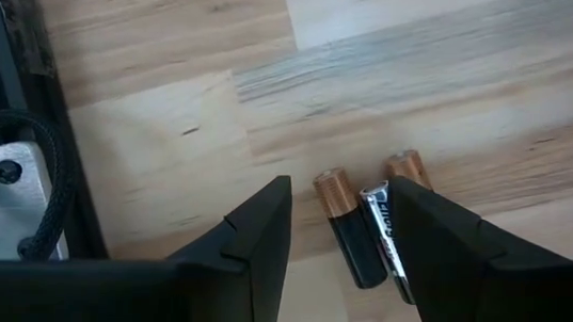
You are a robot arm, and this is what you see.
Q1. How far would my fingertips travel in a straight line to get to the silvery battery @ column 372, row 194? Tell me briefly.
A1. The silvery battery @ column 372, row 194 is 3.0 centimeters away.

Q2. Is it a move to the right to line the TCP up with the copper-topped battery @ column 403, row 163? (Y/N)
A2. Y

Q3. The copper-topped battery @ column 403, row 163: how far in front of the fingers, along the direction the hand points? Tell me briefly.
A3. Around 2.4 centimeters to go.

